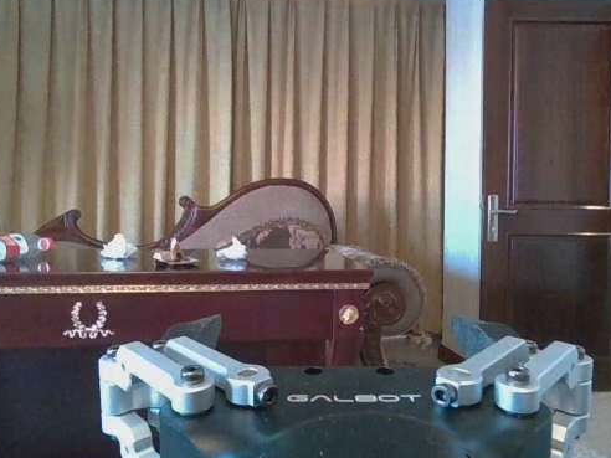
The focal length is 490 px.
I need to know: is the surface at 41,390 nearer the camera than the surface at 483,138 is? yes
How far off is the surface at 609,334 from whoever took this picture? 8.0 feet
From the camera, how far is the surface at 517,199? 8.0 feet
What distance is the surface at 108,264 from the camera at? 3.5 feet
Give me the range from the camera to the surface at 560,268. 8.0 feet
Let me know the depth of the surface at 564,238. 8.0 feet
